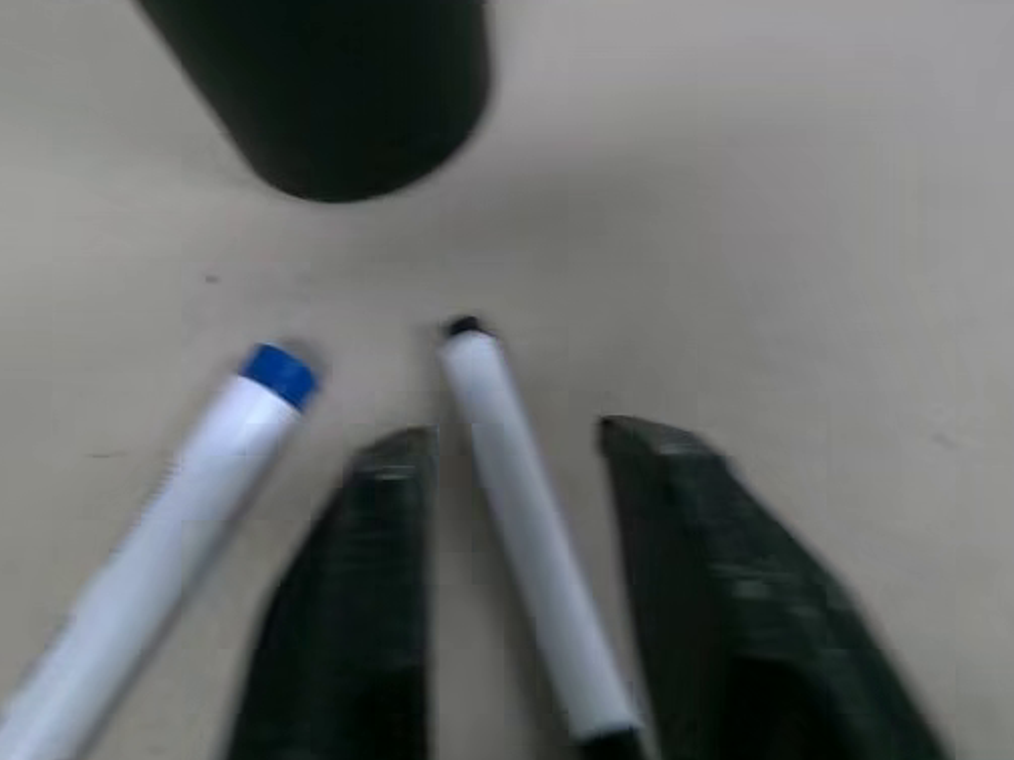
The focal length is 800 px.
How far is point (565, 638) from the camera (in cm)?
10.8
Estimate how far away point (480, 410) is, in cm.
12.9
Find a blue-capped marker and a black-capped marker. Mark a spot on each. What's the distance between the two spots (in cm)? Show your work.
Blue-capped marker: at (138, 581), depth: about 12.6 cm
Black-capped marker: at (529, 543), depth: about 11.6 cm
Difference across the image: about 6.2 cm
Depth difference = 12.6 - 11.6 = 1.0 cm
Total distance = sqrt(difference across the image^2 + depth difference^2) = sqrt(6.2^2 + 1.0^2) = 6.3 cm
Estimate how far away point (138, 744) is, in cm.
12.3
